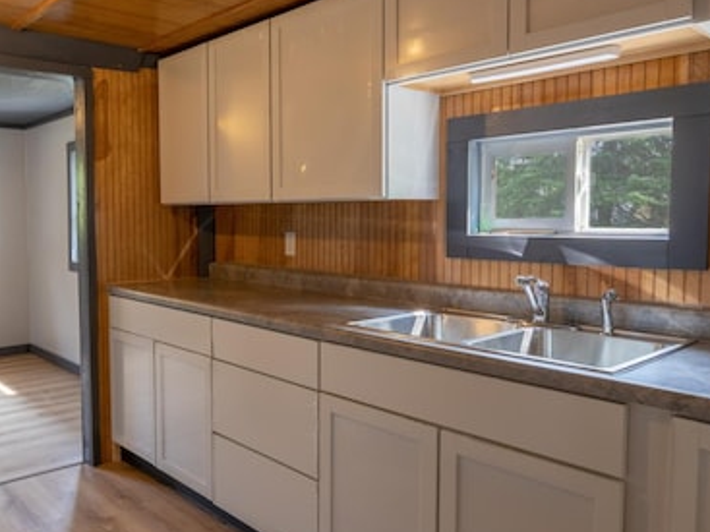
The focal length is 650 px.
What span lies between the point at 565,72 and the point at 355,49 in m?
0.72

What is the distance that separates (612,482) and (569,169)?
115cm

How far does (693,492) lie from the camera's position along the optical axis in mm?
1415

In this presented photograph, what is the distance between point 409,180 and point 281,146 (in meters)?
0.61

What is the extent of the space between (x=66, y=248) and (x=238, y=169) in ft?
9.21

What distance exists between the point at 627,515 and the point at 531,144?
132cm

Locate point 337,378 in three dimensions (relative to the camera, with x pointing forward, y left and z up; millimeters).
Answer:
(2103, 63, -360)

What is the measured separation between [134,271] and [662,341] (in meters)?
2.49

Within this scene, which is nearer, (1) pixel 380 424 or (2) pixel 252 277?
(1) pixel 380 424

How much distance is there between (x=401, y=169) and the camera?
240cm

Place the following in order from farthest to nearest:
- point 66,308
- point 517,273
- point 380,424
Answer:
point 66,308 > point 517,273 > point 380,424

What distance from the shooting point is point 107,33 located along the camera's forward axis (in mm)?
3027

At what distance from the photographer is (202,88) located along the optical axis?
10.2 ft

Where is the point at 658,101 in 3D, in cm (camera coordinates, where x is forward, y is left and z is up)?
(202, -87, 48)

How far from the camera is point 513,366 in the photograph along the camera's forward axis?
166cm

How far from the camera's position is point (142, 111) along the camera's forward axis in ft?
11.1

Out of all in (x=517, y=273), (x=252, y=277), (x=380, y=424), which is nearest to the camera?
(x=380, y=424)

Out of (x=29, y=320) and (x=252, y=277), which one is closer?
(x=252, y=277)

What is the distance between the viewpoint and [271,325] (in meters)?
2.32

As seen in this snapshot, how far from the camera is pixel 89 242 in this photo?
318cm

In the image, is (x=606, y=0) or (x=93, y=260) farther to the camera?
(x=93, y=260)

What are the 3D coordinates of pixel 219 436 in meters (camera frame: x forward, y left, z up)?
(2.60, 0.56, -0.69)

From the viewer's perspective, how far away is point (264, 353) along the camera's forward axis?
2362 mm
